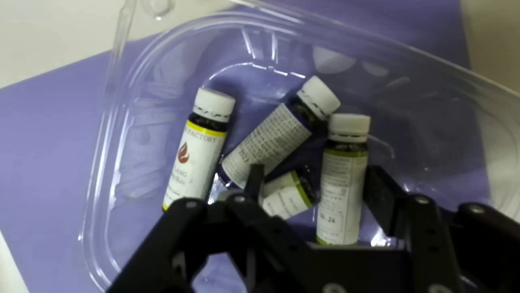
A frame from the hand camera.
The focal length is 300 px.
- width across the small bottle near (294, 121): 2.3 cm
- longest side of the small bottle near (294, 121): 8.0 cm
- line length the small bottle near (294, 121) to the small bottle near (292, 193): 4.0 cm
